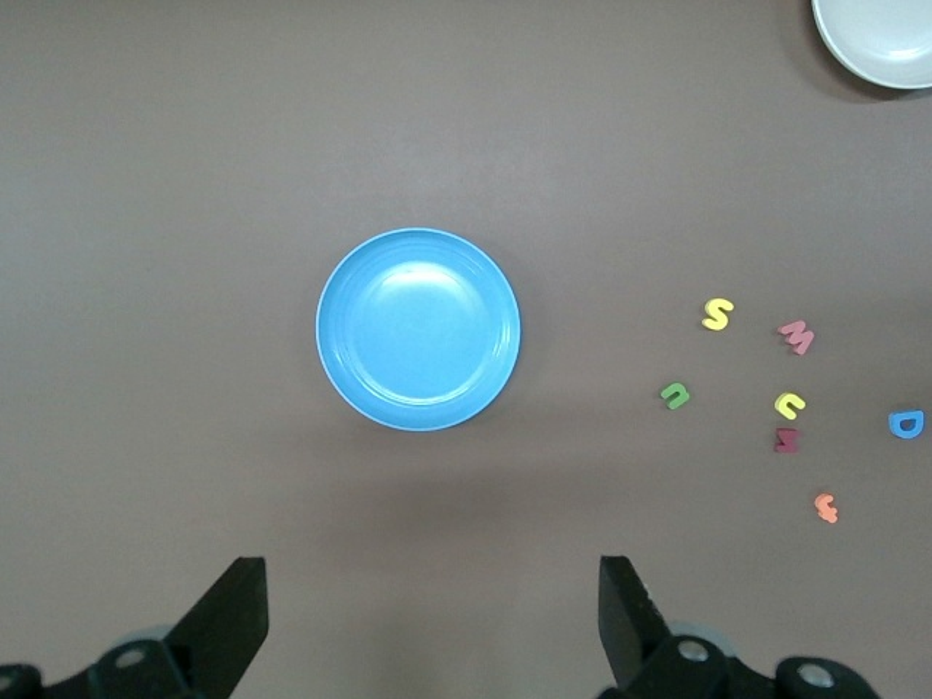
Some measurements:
The left-right offset of the empty blue plate @ (420, 329) with respect to the end effector is 4.1 cm to the left.
Along where the gripper points, the separation between its tips and the empty blue plate @ (420, 329) is 40.5 cm.
Looking through the wrist camera, the vertical separation between the gripper's forward line and the empty blue plate @ (420, 329) is 5.3 cm up.
